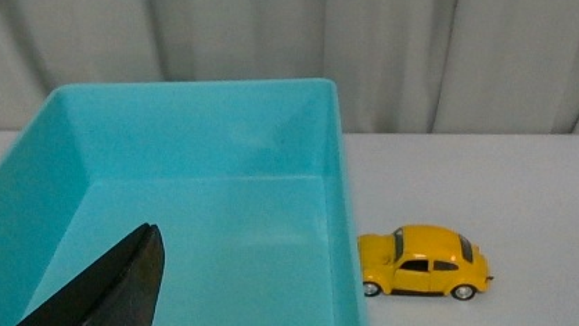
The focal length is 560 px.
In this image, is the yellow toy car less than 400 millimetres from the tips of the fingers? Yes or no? yes
